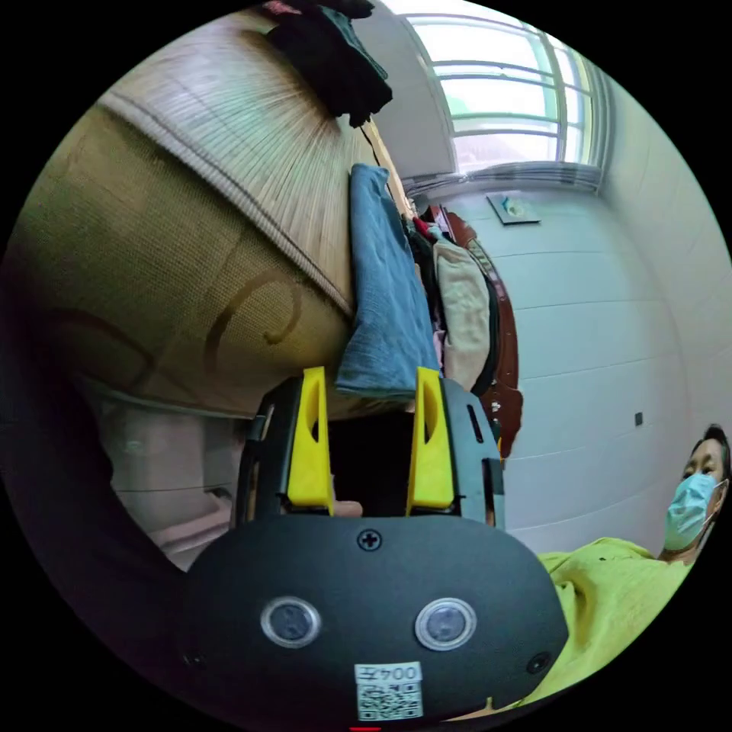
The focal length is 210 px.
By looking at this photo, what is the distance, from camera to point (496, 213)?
2.064 m

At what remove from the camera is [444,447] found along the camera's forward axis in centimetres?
7.7

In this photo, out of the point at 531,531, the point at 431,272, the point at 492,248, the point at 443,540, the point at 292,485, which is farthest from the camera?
the point at 492,248

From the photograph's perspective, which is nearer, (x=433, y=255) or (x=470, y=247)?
(x=433, y=255)

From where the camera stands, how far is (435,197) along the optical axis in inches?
94.82

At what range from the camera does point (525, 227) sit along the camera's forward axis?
74.12 inches

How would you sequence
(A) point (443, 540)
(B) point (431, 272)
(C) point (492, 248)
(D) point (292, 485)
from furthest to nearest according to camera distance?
(C) point (492, 248), (B) point (431, 272), (D) point (292, 485), (A) point (443, 540)

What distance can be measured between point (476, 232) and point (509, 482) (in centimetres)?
277.8

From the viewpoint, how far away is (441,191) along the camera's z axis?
7.487 ft

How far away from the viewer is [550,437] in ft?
4.771

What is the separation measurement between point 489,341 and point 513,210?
264.9cm

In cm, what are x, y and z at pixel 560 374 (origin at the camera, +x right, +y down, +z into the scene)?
(177.4, 1.3, 151.6)

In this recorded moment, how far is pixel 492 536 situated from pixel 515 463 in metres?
2.095

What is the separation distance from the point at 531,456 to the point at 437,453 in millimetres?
2119

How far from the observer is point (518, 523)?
4.528 feet

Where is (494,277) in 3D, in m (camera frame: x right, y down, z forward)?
(1.311, -0.990, 1.890)

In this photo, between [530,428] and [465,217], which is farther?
[465,217]

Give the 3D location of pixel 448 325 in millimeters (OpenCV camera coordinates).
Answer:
(313, -187, 794)

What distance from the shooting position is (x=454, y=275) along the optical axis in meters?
0.864

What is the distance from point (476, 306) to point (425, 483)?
0.965 m

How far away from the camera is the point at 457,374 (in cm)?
81.2

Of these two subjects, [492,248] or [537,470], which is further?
[492,248]

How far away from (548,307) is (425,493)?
251.1cm
